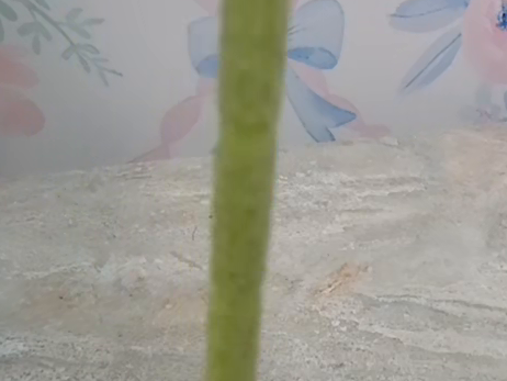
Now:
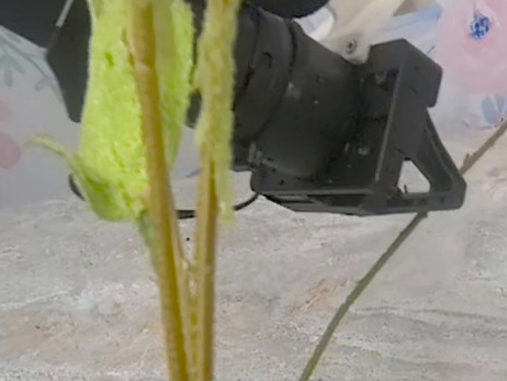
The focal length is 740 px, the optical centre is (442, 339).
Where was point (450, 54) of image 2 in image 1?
[475, 43]
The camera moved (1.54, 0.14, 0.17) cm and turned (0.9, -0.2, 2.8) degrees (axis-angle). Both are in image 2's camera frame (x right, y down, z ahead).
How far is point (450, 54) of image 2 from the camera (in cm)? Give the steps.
Match in image 1: (475, 43)
Lens distortion: small, but non-square pixels can throw off triangulation
Depth by eye ≈ 76.7 cm
